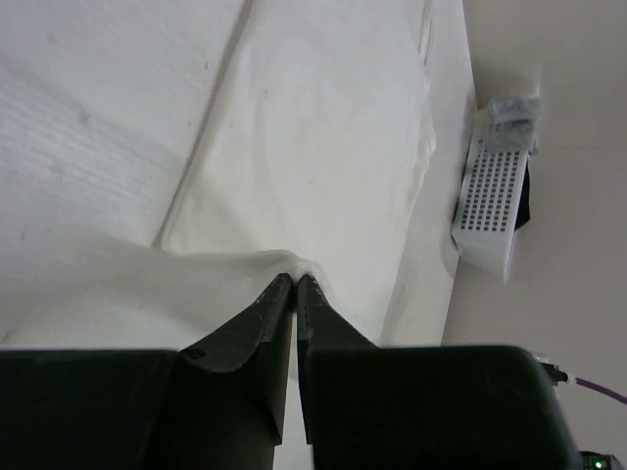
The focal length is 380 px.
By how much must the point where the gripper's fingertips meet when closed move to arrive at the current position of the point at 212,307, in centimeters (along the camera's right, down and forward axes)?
(-4.6, 1.9, 5.4)

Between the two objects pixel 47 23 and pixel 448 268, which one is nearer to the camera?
pixel 47 23

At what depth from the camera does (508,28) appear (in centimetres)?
60.7

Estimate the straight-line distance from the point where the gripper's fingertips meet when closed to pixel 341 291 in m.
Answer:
0.196

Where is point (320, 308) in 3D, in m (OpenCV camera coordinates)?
(0.004, 0.019, 0.104)

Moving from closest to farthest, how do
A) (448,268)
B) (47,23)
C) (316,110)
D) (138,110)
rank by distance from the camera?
(47,23)
(138,110)
(316,110)
(448,268)

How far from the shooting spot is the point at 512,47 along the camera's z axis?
64.2 cm

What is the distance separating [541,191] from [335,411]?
0.998 meters

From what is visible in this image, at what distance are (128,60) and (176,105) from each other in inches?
1.03

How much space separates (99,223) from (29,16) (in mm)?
69

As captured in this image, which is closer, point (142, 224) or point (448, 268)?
point (142, 224)

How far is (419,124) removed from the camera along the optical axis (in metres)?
0.463

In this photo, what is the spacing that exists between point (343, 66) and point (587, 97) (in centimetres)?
65.7

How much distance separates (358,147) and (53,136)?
241 mm

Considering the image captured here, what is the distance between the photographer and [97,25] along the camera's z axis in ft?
0.438

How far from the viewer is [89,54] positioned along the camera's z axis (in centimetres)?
13.3

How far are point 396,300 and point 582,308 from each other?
1.724 ft

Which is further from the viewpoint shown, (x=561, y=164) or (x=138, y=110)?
(x=561, y=164)

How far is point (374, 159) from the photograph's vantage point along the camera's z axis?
361 millimetres

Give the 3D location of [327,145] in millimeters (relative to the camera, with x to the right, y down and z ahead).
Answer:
(16, -70, 282)

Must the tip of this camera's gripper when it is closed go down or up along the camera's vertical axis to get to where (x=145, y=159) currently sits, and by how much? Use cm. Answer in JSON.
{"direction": "up", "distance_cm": 5.0}

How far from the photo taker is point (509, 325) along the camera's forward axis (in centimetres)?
81.3

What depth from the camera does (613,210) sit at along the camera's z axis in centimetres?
78.9

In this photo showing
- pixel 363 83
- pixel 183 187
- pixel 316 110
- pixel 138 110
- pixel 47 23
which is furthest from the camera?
pixel 363 83

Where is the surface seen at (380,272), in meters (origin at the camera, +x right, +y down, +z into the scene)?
(0.082, 0.035, 0.422)

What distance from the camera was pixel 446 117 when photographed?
1.859ft

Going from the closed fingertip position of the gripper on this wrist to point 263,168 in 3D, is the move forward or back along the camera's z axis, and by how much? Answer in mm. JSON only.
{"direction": "forward", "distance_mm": 74}
